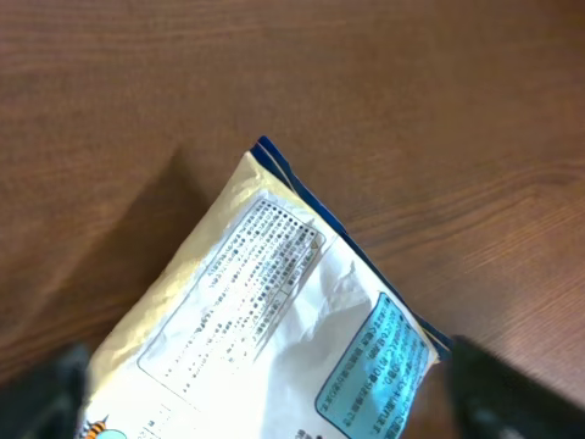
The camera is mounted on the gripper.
distance camera the surface at [474, 166]
I need it in inches. Roughly is fine. 13 inches
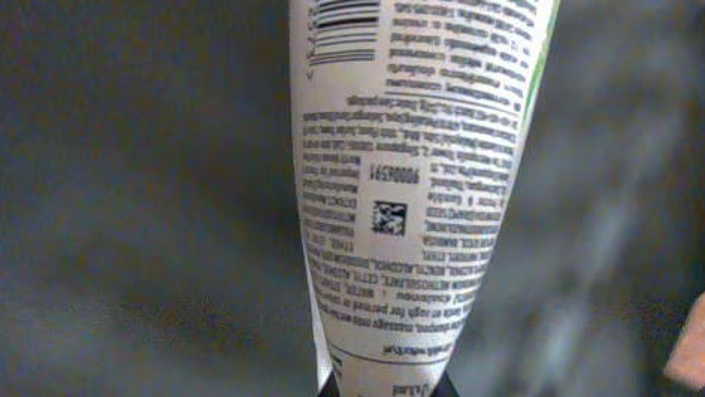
distance camera the surface at [253, 81]
I need it in inches. Roughly is fine. 5 inches
